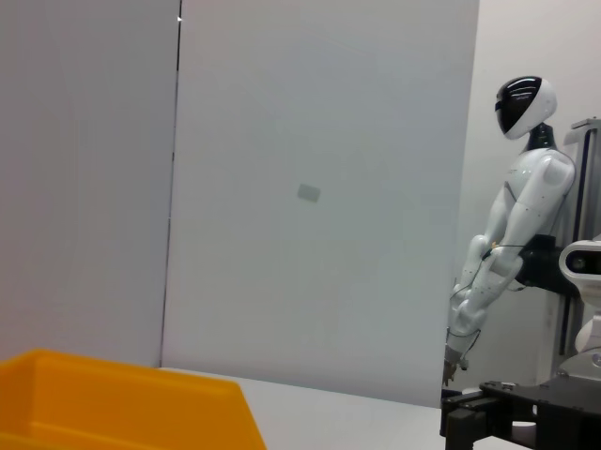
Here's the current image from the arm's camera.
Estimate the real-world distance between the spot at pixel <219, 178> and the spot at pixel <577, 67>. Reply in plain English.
About 2050 mm, straight-line.

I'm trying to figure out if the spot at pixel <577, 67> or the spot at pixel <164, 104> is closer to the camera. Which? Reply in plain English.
Going with the spot at pixel <164, 104>.

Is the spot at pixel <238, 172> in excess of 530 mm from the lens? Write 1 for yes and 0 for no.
1

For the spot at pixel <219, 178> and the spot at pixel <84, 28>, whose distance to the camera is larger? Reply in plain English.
The more distant is the spot at pixel <219, 178>.

